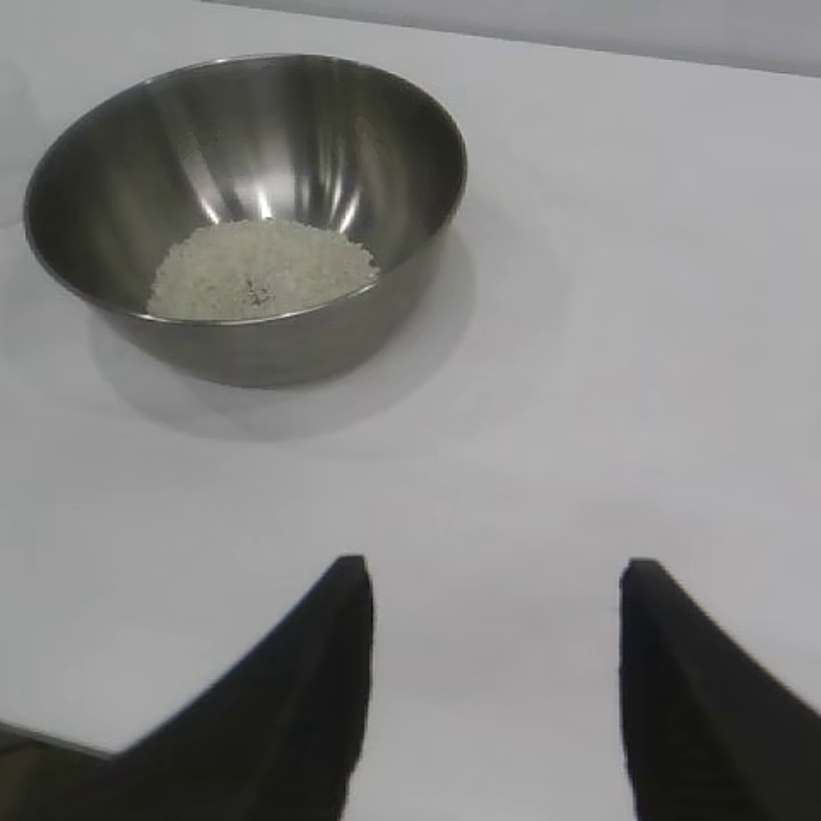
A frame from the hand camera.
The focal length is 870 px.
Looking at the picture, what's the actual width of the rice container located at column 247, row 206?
~16.0 cm
